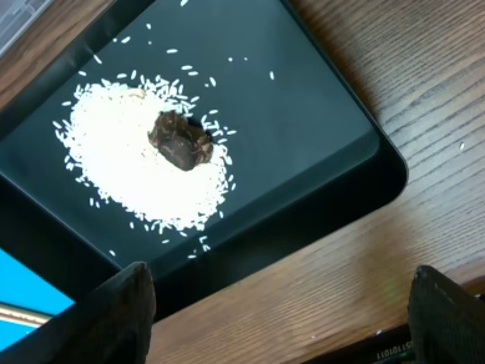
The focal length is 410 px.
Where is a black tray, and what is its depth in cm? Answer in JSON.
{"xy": [321, 170], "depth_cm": 29.0}
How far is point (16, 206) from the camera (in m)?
0.31
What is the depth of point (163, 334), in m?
0.40
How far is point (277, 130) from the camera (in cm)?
27.5
